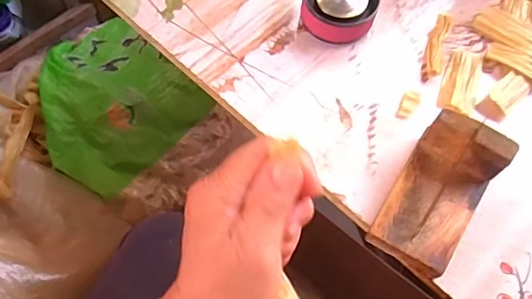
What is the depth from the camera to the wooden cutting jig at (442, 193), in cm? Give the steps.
Edges: (481, 122), (397, 258)
Actual span across the view ≈ 12.1 cm
Apparent span = sqrt((481 - 397)^2 + (258 - 122)^2) = 160 px
Focal length ≈ 500 px
Depth = focal length * actual span / apparent span = 500 * 12.1 / 160 = 37.8 cm
